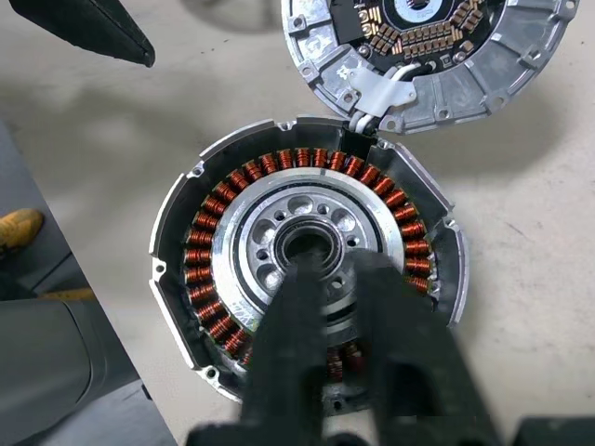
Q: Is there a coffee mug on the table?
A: No, there isn't one.
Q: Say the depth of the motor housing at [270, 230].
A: The motor housing at [270, 230] sits about 4.5 in away.
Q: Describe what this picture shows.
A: An opened motor with a ring of copper coils sits on a pale surface beside a metal cover with a circuit board, with blurry dark gripper fingers in front and a yellowish-brown shoe visible at the left.
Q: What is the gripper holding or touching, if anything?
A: The gripper doesn't appear to be holding anything, though its blurry dark fingers block part of the view and hide any contact.
